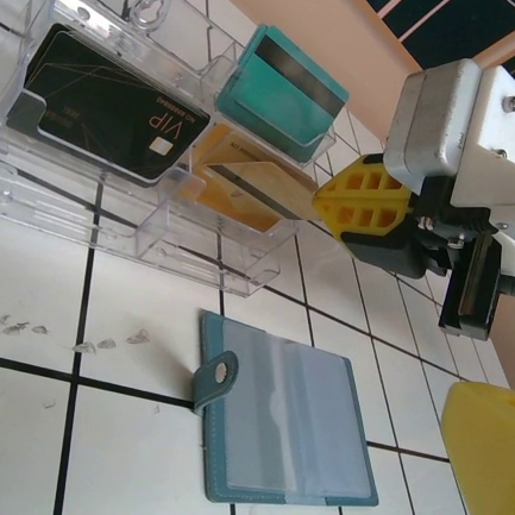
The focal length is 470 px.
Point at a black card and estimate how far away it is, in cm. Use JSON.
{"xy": [108, 113], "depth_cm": 22.9}
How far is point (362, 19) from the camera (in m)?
0.64
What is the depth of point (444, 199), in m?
0.16
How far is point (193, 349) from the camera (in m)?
0.28
